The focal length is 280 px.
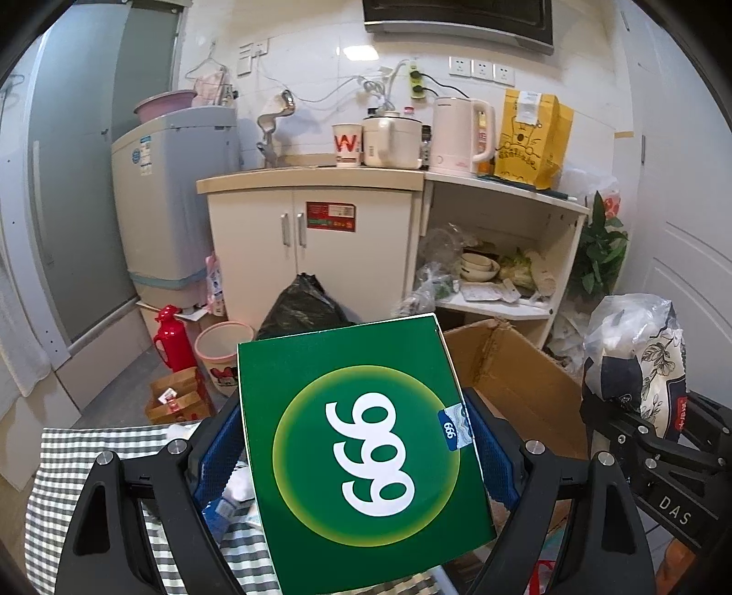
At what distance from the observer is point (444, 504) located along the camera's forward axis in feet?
0.225

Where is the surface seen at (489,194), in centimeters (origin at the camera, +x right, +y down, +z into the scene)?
(51.2, -45.7, 92.1)

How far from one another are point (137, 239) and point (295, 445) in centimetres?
124.0

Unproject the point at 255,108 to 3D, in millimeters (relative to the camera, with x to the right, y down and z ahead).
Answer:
(-456, -945, 987)

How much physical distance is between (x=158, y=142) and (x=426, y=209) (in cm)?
90.3

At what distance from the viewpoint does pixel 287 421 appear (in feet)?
0.266

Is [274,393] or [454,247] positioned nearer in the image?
[274,393]

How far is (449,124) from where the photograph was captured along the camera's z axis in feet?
2.012

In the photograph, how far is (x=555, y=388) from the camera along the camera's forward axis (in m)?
0.309

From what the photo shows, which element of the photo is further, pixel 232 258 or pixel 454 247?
pixel 232 258

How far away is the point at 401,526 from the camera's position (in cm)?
6.5

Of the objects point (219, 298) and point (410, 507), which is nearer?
point (410, 507)

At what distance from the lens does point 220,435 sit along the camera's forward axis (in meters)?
0.075

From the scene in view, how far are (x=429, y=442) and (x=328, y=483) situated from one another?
0.110ft

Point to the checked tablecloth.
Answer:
[83,462]

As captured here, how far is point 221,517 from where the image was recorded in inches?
7.86

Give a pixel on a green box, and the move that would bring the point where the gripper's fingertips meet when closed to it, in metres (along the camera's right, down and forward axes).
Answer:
[366, 453], offset (0.004, 0.007, -0.053)

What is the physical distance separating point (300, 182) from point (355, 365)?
730 mm

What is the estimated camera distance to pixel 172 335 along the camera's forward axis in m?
0.890
